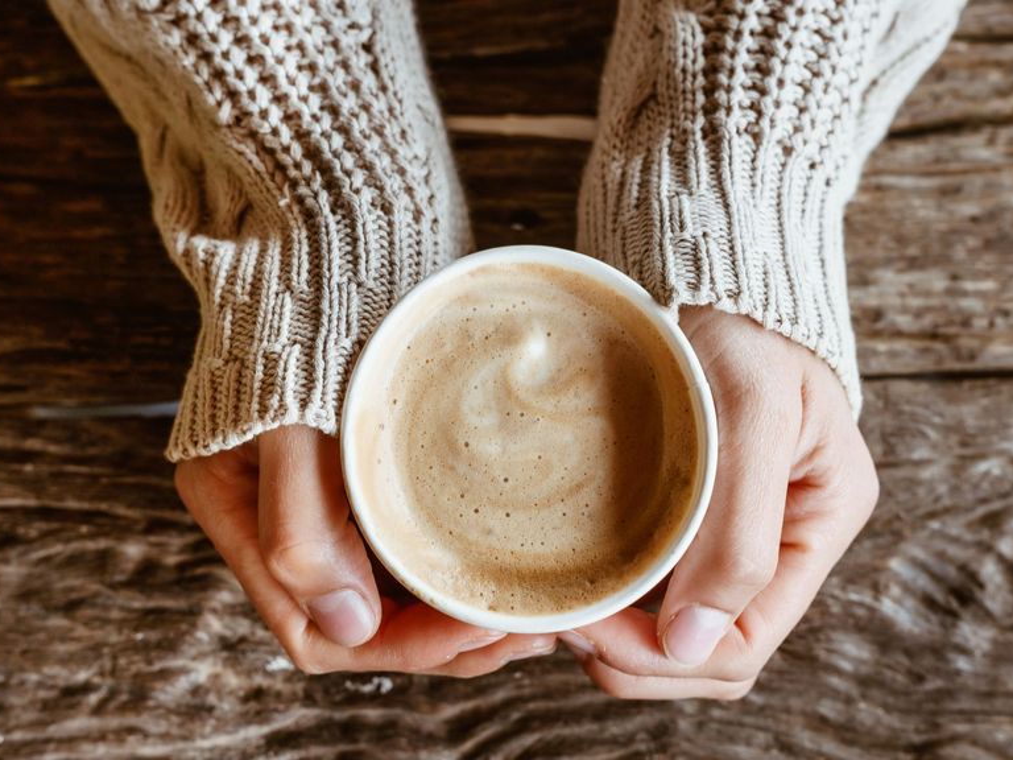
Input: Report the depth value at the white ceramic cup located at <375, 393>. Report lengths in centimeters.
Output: About 29.0 centimeters
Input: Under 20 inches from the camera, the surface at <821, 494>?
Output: Yes
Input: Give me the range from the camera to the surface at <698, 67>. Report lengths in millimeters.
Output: About 329 millimeters
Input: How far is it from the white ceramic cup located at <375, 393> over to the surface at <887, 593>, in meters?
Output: About 0.199 meters
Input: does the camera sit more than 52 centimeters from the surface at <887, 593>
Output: No
